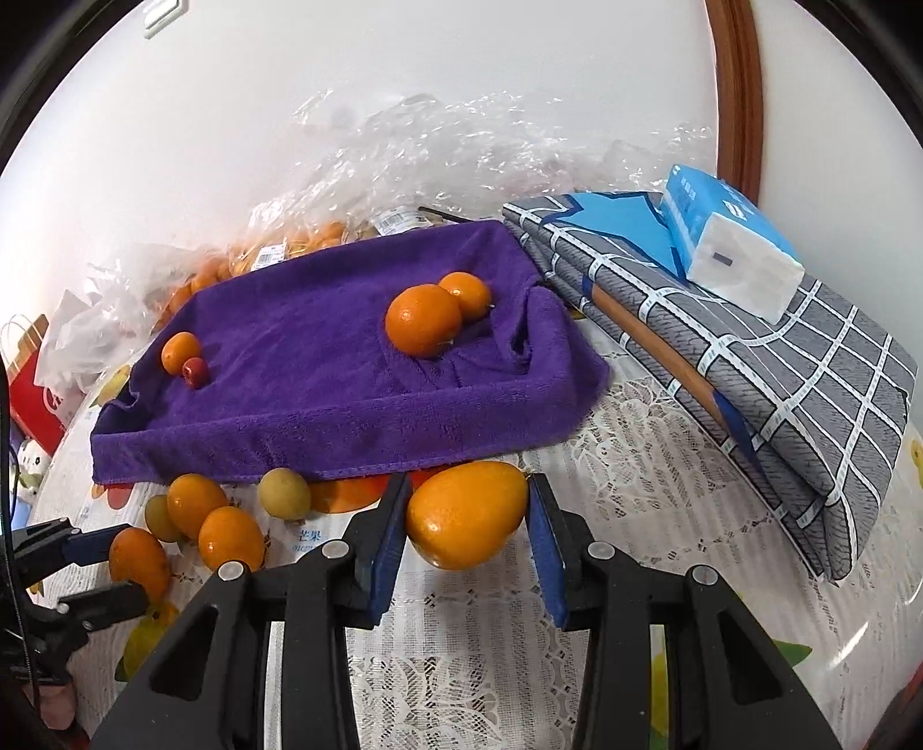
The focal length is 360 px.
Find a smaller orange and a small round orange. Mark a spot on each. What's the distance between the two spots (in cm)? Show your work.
Smaller orange: at (468, 295), depth: about 20.8 cm
Small round orange: at (180, 352), depth: about 22.2 cm
Offset in the image plane: about 24.0 cm
Depth offset = 22.2 - 20.8 = 1.4 cm
Straight-line distance = sqrt(offset in the image plane^2 + depth offset^2) = sqrt(24.0^2 + 1.4^2) = 24.0 cm
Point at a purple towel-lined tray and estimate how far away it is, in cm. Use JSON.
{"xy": [346, 416], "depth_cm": 13.7}
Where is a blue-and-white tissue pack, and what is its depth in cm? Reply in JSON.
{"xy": [730, 254], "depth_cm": 16.9}
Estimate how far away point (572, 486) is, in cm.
14.2
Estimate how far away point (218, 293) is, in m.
0.29
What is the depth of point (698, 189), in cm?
18.9
